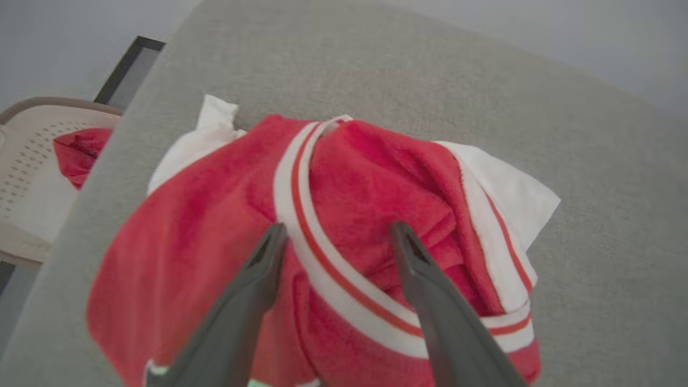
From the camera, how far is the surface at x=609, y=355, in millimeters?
170 millimeters
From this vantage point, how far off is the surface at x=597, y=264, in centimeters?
19.3 centimeters
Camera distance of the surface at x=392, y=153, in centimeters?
13.2 centimeters
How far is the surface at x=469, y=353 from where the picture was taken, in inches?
2.2 inches
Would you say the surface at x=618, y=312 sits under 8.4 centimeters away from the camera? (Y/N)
N
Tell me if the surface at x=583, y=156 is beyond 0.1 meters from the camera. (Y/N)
Y
